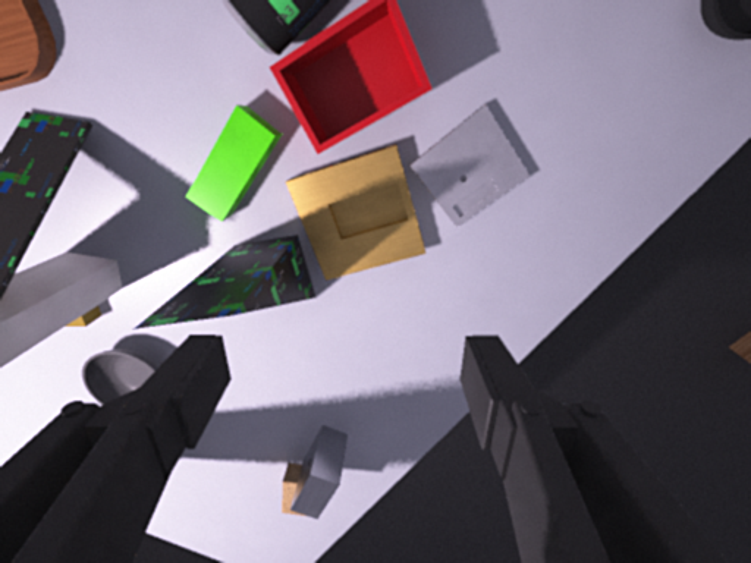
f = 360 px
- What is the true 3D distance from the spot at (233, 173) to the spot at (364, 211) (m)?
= 0.12
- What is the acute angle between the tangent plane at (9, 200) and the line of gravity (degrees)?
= 44
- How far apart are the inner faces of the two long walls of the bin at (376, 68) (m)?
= 0.05
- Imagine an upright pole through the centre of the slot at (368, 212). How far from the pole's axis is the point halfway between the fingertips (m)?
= 0.01
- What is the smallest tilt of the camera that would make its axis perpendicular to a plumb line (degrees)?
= 64
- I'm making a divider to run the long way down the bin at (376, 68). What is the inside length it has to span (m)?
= 0.08
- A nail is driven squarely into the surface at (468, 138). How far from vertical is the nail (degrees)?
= 0
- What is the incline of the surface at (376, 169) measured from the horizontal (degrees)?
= 0
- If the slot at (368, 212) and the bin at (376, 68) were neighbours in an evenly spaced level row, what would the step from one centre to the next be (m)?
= 0.10
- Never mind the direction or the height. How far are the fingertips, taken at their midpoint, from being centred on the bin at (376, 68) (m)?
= 0.10
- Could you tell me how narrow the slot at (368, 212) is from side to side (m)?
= 0.03
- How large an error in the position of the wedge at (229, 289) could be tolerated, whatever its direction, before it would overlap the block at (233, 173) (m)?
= 0.03
